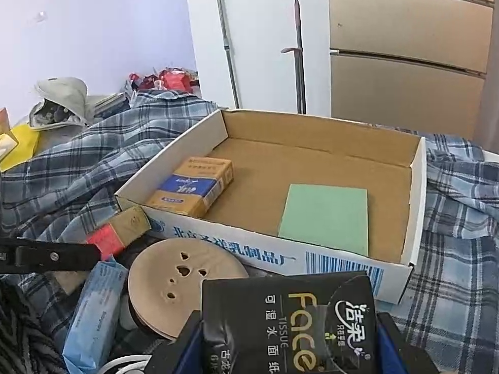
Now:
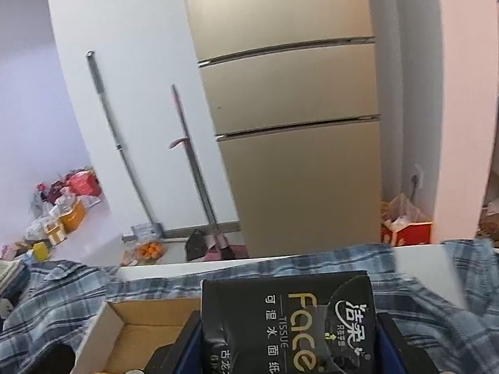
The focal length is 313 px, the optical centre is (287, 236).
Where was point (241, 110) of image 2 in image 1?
[360, 31]
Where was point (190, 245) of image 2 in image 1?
hidden
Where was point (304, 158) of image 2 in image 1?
[408, 92]
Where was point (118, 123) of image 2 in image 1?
[231, 26]
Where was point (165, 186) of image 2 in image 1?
[263, 93]
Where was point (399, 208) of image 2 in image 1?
hidden
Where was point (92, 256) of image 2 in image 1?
hidden
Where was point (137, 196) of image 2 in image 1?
[233, 97]
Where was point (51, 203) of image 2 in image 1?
[141, 93]
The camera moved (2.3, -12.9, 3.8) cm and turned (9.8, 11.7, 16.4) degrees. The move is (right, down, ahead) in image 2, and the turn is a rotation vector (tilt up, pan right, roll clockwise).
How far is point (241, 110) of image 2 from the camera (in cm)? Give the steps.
Same point in image 1: (360, 31)
Lens distortion: too large to triangulate
Estimated depth ≈ 88.7 cm
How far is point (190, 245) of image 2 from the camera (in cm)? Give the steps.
Same point in image 1: hidden, so can't triangulate
Estimated depth ≈ 169.2 cm
